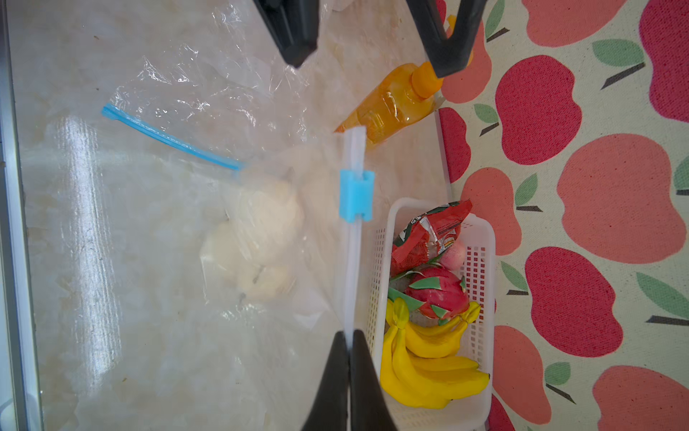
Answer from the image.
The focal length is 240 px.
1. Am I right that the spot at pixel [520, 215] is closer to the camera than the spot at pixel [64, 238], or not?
No.
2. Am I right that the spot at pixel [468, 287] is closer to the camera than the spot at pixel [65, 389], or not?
No.
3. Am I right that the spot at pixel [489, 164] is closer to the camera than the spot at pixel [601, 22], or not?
No.
